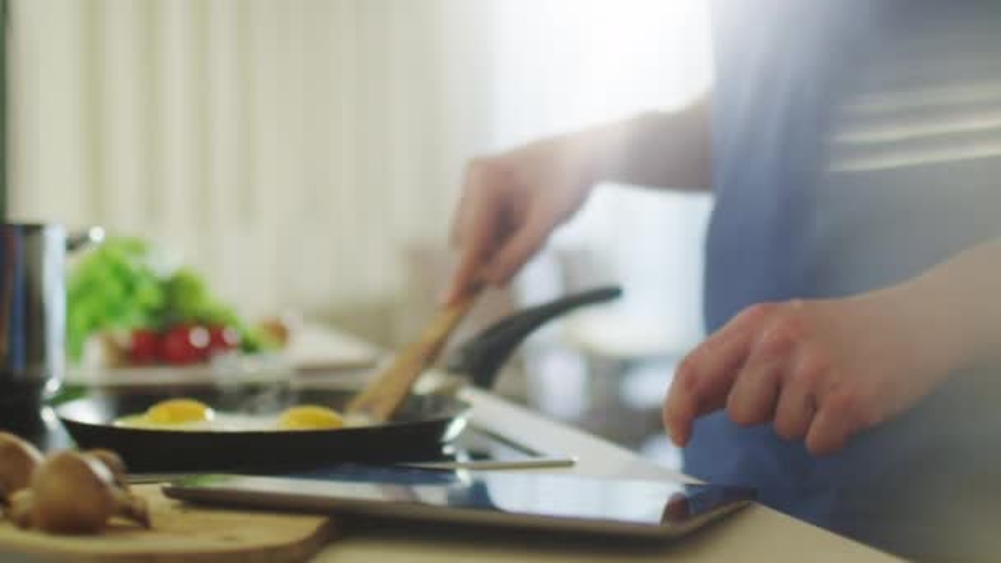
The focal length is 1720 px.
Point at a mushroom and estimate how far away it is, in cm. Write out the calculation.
Pixel: (78, 496)
Edge pixels: (18, 499), (145, 504)
Apparent span = √((145 - 18)² + (504 - 499)²) = 127 px
Real span ≈ 5.5 cm
Depth = focal length × real span / apparent span = 1720 × 5.5 / 127 = 74.5 cm
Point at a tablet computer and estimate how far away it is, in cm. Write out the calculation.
Pixel: (479, 496)
Edge pixels: (168, 486), (751, 501)
Apparent span = √((751 - 168)² + (501 - 486)²) = 583 px
Real span ≈ 26.7 cm
Depth = focal length × real span / apparent span = 1720 × 26.7 / 583 = 78.8 cm
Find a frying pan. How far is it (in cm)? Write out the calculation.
Pixel: (308, 445)
Edge pixels: (81, 445), (619, 292)
Apparent span = √((619 - 81)² + (445 - 292)²) = 559 px
Real span ≈ 29.9 cm
Depth = focal length × real span / apparent span = 1720 × 29.9 / 559 = 92.0 cm
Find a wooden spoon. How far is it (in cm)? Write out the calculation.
Pixel: (409, 366)
Edge pixels: (361, 417), (478, 290)
Apparent span = √((478 - 361)² + (417 - 290)²) = 173 px
Real span ≈ 11.1 cm
Depth = focal length × real span / apparent span = 1720 × 11.1 / 173 = 110.4 cm
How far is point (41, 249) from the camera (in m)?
1.151
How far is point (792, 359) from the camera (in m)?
0.828
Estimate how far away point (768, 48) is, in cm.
118.9
